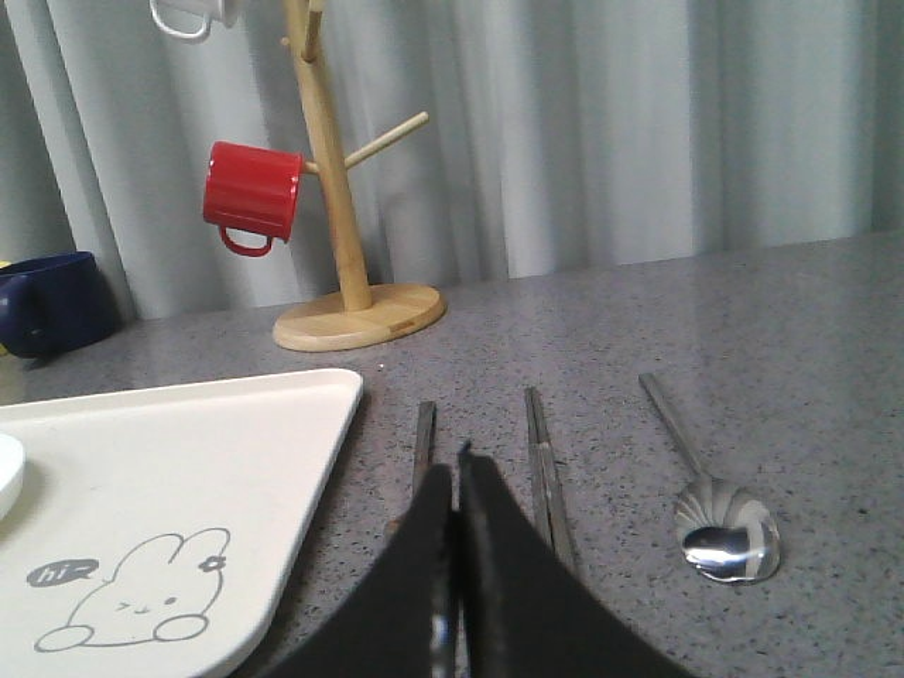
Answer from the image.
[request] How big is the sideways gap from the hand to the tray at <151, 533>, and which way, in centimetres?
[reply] 14.5 to the left
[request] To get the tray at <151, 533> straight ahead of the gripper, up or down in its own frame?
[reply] down
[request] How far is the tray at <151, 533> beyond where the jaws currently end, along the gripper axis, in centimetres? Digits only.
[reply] 17.8
